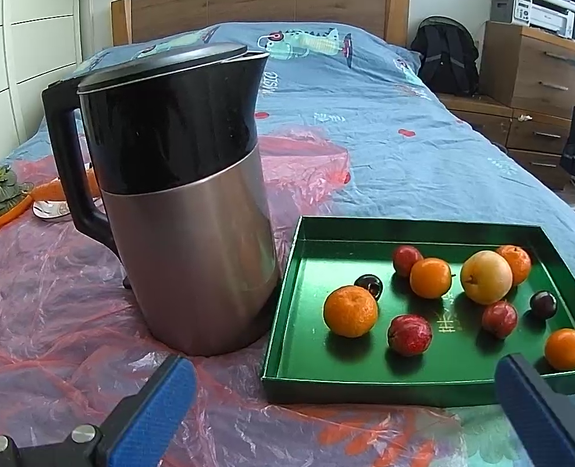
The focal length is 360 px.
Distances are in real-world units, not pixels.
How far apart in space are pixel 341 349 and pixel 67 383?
0.834ft

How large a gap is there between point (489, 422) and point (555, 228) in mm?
329

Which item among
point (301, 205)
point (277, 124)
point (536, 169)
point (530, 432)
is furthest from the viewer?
point (536, 169)

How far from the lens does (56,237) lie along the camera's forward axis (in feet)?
1.516

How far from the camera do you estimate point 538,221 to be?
0.415 metres

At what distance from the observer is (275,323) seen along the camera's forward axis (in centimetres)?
27.9

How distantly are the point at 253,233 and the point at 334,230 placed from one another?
0.158 m

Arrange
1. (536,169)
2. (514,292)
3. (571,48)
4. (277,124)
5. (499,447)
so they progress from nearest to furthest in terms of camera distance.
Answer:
(499,447) < (514,292) < (277,124) < (571,48) < (536,169)

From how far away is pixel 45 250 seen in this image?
0.437 metres

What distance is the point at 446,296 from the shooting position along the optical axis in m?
0.324

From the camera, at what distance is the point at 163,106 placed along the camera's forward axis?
0.642 ft

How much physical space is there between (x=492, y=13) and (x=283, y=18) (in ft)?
3.637

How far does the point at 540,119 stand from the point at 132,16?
2178mm

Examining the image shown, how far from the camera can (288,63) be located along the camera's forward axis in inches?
47.58

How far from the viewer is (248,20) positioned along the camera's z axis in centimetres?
156.4

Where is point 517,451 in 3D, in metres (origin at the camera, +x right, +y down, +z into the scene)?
(0.158, 0.157, 0.181)

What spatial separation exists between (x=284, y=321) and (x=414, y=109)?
0.847 m

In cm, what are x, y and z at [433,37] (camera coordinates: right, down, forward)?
(67.4, -98.1, 146.7)

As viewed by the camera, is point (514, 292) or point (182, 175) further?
point (514, 292)

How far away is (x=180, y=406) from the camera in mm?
99

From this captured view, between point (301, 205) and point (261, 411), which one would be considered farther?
point (301, 205)

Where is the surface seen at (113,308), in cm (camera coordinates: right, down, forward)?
(-18.6, 7.6, 34.1)
